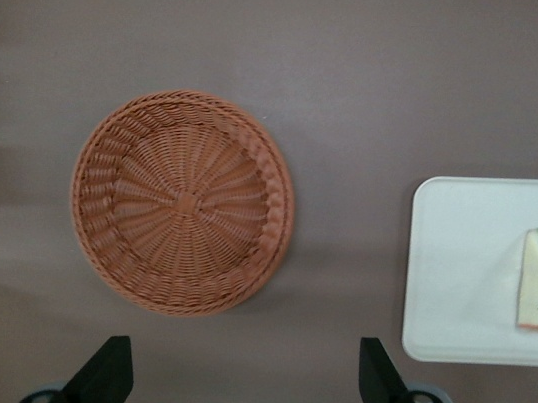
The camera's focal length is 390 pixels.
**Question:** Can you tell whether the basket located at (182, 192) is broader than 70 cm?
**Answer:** no

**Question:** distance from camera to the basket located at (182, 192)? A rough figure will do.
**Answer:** roughly 54 cm

